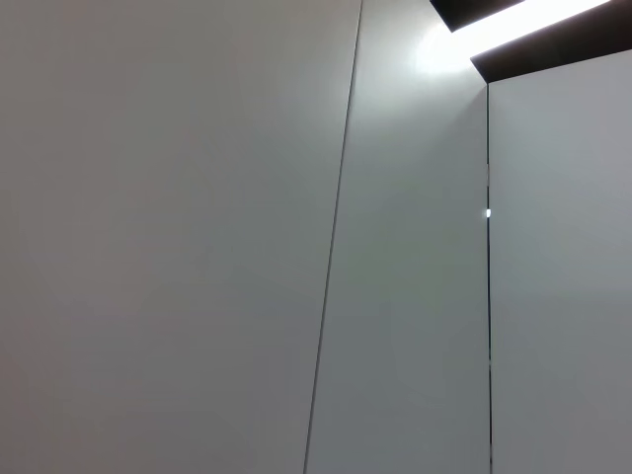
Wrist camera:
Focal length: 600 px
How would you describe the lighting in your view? Dim overall, with a glaring light at top right
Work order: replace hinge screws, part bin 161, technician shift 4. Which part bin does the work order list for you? The work order lists part bin 161.
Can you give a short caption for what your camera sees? Plain grey panels with thin seams rise toward a bright strip light.
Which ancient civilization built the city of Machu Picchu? Machu Picchu was built by the Inca civilization.
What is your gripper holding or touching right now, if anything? No gripper is visible in the view, and nothing can be seen being held or touched.
At what distance from the camera does the grey wall at <197, 248> appear (m)? That's 0.467 metres.
